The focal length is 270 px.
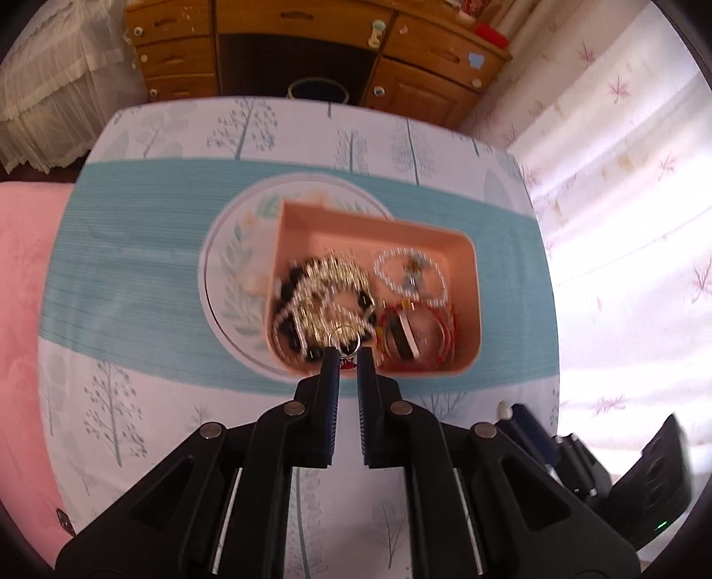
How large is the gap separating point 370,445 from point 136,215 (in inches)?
12.30

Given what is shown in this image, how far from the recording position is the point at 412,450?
0.060 metres

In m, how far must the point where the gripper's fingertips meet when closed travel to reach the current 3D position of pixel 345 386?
0.128

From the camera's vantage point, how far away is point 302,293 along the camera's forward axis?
9.29 inches

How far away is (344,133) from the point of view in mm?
323

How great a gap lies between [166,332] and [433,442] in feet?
0.802

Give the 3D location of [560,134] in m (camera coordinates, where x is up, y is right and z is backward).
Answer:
(0.328, 0.469, -0.408)

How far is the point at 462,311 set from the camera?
0.264 meters

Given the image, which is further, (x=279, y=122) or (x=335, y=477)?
(x=279, y=122)

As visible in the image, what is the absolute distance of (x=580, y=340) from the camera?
352mm

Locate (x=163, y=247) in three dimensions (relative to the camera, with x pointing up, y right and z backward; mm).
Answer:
(34, -188, -231)

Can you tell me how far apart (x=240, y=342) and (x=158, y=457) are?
15.2 cm

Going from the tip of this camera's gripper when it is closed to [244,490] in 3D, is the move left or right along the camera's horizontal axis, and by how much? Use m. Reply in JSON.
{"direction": "left", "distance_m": 0.023}

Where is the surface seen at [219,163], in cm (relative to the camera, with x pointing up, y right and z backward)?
(13.6, -15.0, -27.0)

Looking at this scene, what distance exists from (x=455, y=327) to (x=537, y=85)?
0.717 meters

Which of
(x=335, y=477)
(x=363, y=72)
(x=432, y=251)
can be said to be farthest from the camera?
(x=363, y=72)

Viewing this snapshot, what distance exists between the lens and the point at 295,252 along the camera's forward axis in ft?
0.832

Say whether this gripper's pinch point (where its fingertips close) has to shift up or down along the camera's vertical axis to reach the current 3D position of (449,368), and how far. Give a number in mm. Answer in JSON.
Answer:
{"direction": "down", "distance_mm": 49}

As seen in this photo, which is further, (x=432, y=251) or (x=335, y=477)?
(x=432, y=251)

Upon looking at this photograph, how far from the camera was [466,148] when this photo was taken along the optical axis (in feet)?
1.227

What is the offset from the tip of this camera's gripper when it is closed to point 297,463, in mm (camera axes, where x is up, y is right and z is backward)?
(-18, -15, 65)

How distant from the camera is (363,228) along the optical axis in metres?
0.270

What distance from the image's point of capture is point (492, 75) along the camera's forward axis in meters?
0.617

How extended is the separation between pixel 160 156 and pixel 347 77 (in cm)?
81.9

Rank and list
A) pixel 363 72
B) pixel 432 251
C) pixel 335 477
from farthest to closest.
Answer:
pixel 363 72
pixel 432 251
pixel 335 477

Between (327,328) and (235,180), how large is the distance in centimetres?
18.8
